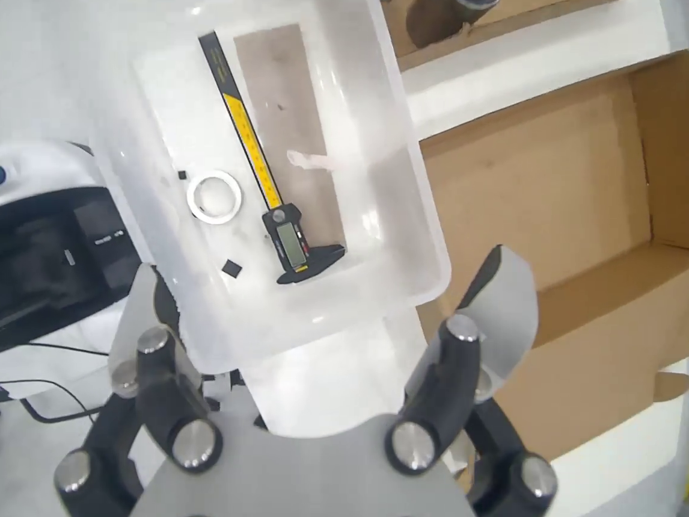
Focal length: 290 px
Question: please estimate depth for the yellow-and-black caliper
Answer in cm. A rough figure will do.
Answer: Approx. 27 cm.

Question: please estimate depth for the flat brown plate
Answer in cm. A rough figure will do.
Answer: Approx. 26 cm.

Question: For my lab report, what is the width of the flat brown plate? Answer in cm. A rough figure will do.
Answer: Approx. 6 cm.

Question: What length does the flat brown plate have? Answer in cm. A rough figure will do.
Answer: Approx. 20 cm.

